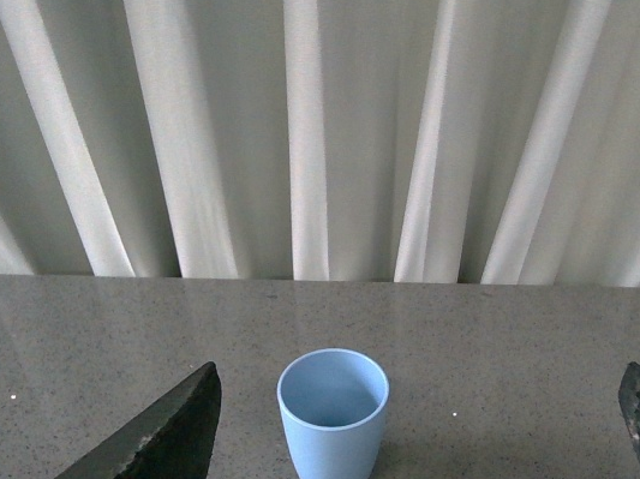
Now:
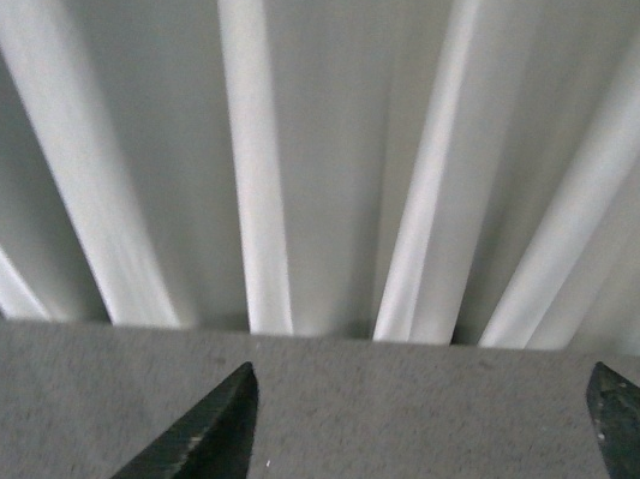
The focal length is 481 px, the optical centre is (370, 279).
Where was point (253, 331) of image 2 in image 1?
[297, 276]
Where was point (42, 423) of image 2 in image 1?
[139, 336]
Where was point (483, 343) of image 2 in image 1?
[483, 281]
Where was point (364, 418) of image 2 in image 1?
[391, 327]
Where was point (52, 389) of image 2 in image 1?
[142, 316]
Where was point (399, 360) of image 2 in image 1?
[416, 293]
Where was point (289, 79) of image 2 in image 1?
[334, 57]
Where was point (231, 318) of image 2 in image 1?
[277, 272]
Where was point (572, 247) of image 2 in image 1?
[543, 181]
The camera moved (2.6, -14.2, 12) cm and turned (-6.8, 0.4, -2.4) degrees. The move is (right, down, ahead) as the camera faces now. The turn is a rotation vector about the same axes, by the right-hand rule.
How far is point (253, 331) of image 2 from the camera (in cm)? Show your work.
In image 1: (297, 276)
Lens distortion: small
Without the rotation = (297, 276) rotated by (6.8, -0.4, 2.4) degrees = (294, 215)
Disparity in y = 215 − 331 = -116 px
Pixels from centre = 215 − 279 = -64 px
Depth = (focal length × move down − pixels from centre × move ahead) / disparity = (481 × (-14.2) − (-64) × 12) / (-116) = (-6830.2 − (-768)) / (-116) = -6062.2 / (-116) = 52.3 cm
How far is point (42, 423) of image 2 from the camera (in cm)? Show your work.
In image 1: (139, 336)
Lens distortion: small
Without the rotation = (139, 336) rotated by (6.8, -0.4, 2.4) degrees = (135, 269)
Disparity in y = 269 − 423 = -154 px
Pixels from centre = 269 − 279 = -10 px
Depth = (focal length × move down − pixels from centre × move ahead) / disparity = (481 × (-14.2) − (-10) × 12) / (-154) = (-6830.2 − (-120)) / (-154) = -6710.2 / (-154) = 43.6 cm
